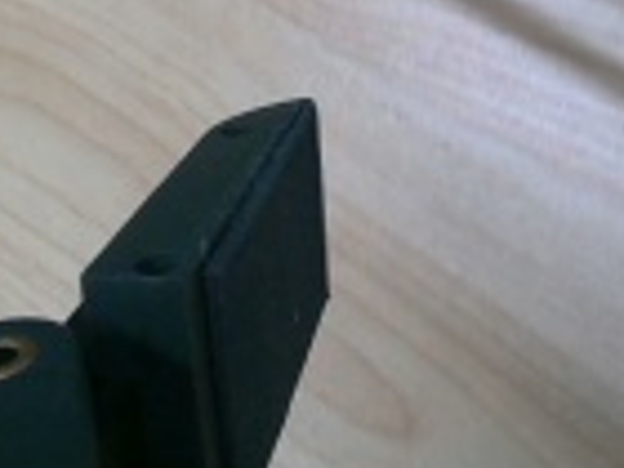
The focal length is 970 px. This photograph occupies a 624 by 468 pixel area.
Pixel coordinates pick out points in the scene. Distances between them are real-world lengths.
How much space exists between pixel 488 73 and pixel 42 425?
0.389ft

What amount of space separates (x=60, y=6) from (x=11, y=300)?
0.190 feet

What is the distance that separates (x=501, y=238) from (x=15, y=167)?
0.088m

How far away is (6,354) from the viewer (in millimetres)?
78

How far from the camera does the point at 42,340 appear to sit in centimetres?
7.8

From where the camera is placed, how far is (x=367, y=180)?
168 mm

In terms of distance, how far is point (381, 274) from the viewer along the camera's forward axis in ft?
0.532

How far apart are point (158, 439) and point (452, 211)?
9.2 cm

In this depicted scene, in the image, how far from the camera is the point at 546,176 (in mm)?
160

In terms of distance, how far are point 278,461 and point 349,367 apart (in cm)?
1.7

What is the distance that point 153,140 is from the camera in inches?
7.14

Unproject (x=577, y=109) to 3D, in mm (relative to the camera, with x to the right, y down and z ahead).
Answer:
(46, -22, 163)

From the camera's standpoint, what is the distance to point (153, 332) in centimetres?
7.6

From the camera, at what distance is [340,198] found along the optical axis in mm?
169

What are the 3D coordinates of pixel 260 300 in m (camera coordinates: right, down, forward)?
(-0.004, 0.006, 0.088)

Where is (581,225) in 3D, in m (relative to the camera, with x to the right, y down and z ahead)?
(0.045, -0.001, 0.156)

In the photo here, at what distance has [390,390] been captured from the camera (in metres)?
0.156
